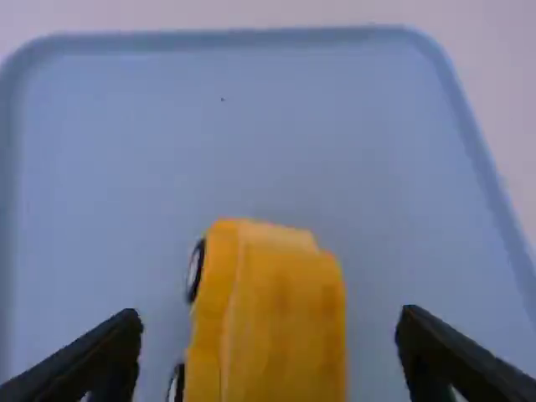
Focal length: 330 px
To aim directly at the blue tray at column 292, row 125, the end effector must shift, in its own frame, up.
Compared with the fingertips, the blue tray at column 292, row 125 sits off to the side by 1.3cm to the right.
